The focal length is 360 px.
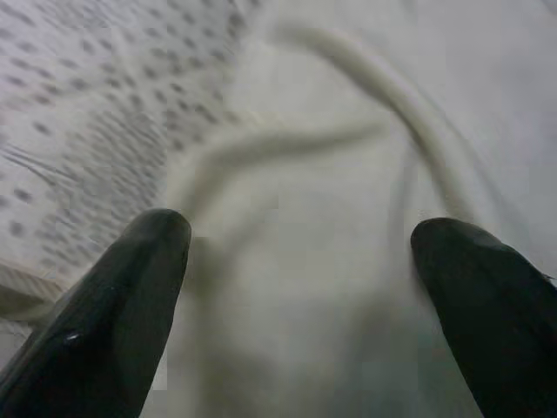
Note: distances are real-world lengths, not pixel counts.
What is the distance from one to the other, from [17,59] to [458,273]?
0.871 ft

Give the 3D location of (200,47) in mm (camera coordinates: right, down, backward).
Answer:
(-58, -119, -258)

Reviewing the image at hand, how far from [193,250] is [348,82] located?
8.0cm

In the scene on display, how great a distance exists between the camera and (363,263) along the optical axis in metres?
0.11

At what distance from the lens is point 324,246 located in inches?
4.34

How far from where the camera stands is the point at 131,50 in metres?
0.24

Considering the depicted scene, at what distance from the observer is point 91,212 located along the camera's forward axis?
0.22m

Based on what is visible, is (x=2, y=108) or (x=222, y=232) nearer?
(x=222, y=232)

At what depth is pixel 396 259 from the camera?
10.7cm

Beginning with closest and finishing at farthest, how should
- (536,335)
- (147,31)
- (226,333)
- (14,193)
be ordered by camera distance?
(536,335) < (226,333) < (14,193) < (147,31)

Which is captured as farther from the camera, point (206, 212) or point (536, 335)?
point (206, 212)

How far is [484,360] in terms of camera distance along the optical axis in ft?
0.23

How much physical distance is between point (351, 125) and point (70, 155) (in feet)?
0.60

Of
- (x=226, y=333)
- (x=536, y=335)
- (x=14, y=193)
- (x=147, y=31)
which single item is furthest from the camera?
(x=147, y=31)

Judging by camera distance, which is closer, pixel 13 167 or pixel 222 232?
pixel 222 232

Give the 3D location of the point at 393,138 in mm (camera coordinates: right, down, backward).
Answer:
(39, -24, -118)

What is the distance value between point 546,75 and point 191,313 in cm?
15.4

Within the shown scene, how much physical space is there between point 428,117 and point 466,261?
0.206 feet

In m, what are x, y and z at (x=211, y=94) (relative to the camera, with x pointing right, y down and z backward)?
(-0.050, -0.083, -0.255)

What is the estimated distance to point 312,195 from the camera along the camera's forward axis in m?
0.12

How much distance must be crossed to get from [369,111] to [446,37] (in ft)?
0.15

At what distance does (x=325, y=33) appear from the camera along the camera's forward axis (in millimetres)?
133

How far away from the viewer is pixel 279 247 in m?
0.11
